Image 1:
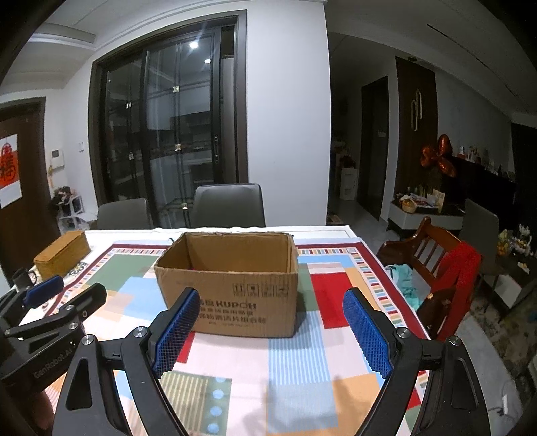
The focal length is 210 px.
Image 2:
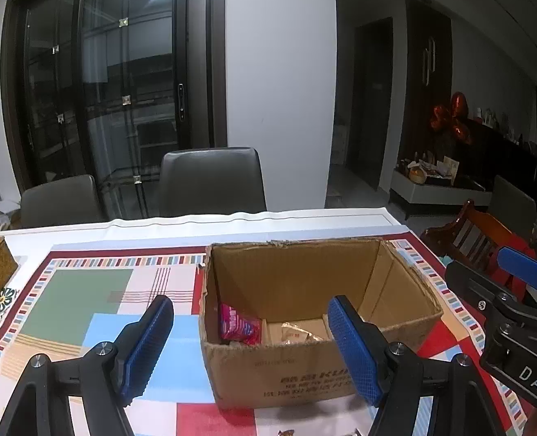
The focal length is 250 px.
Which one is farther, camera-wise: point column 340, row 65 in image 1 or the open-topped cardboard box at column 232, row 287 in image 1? point column 340, row 65 in image 1
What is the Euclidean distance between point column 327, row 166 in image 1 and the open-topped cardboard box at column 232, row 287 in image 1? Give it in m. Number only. 1.31
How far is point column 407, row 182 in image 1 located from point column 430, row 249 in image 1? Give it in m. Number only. 0.87
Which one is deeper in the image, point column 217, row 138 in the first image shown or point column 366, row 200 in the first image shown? point column 366, row 200 in the first image shown
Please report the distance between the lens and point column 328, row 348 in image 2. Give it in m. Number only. 0.17
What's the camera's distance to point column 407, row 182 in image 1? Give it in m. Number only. 2.10
